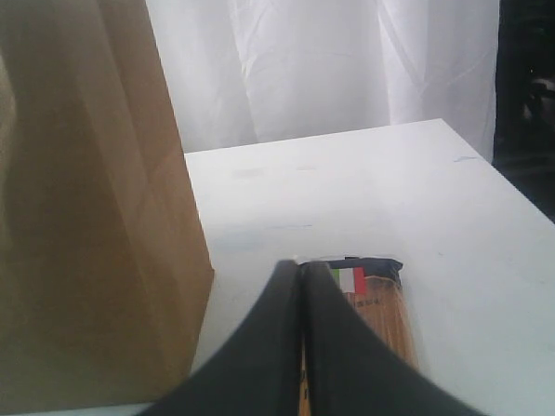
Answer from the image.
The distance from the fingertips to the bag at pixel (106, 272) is 18.3 cm.
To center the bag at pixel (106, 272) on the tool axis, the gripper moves 10.9 cm left and 7.1 cm down.
